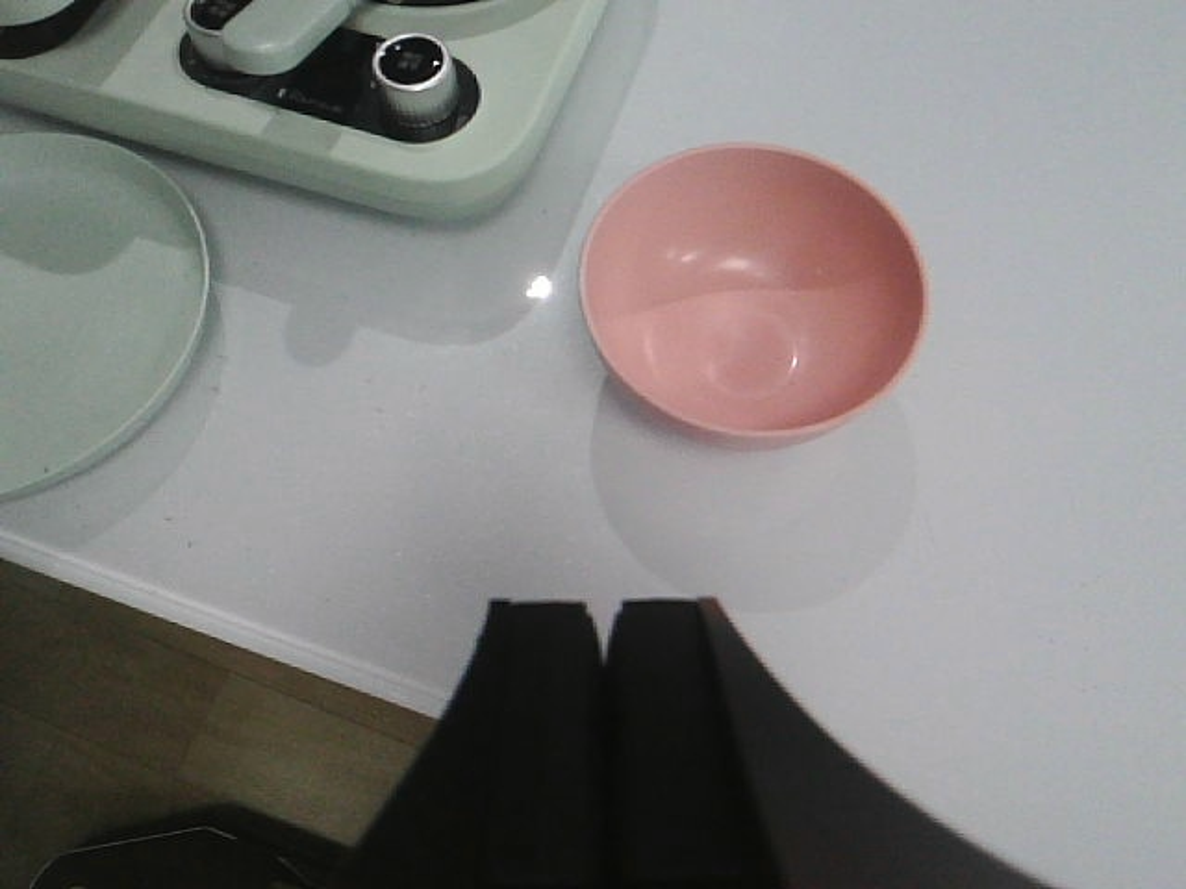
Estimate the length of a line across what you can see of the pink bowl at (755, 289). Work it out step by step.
True size ≈ 13.2 cm
Edges: (580, 267), (924, 320)
Size in pixels = √((924 - 580)² + (320 - 267)²) = 348 px
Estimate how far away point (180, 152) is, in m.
0.414
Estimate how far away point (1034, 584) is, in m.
0.364
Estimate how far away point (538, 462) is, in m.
0.385
